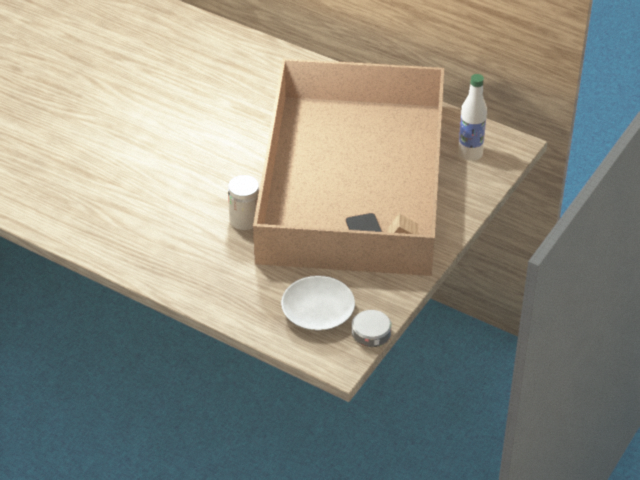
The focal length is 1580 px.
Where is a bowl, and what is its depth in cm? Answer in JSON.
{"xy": [318, 302], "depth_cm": 347.4}
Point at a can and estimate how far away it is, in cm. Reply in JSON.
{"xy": [371, 328], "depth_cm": 337.7}
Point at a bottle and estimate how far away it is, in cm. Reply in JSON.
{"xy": [473, 121], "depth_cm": 373.2}
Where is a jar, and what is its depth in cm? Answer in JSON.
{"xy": [242, 202], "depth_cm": 357.5}
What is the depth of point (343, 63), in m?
3.893
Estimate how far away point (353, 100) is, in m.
3.970
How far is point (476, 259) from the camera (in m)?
4.459
